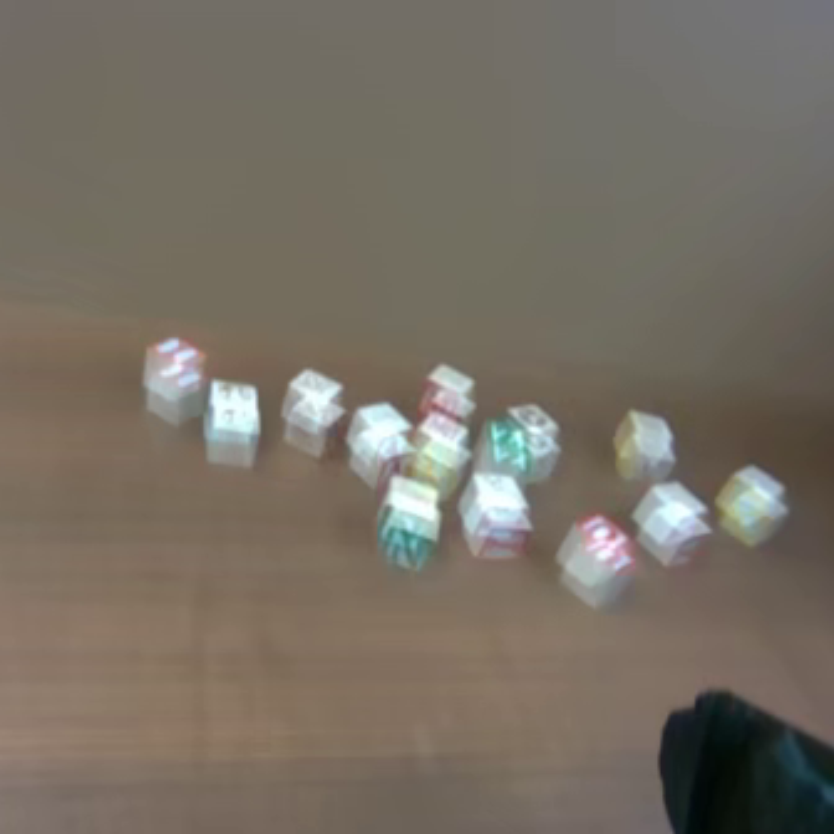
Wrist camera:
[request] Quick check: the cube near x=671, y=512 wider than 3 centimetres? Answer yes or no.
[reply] Yes.
